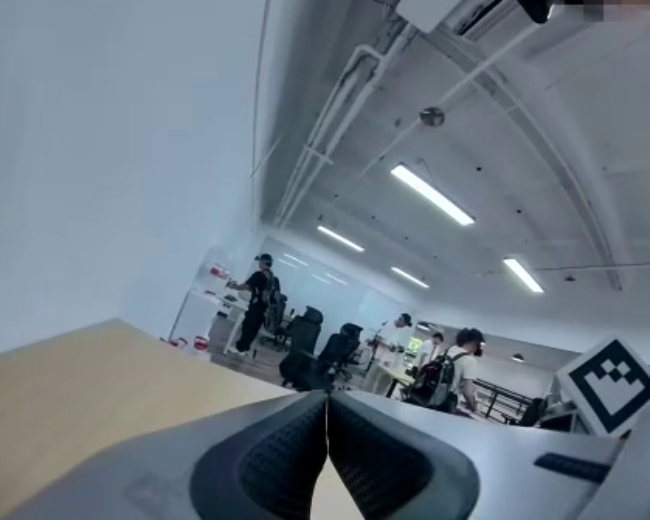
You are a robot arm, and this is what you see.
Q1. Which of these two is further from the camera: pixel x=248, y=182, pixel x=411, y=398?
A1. pixel x=248, y=182

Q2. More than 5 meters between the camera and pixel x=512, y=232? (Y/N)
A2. N

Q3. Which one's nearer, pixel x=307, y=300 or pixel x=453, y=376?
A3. pixel x=453, y=376

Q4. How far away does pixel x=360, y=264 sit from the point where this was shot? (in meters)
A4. approximately 5.08 meters

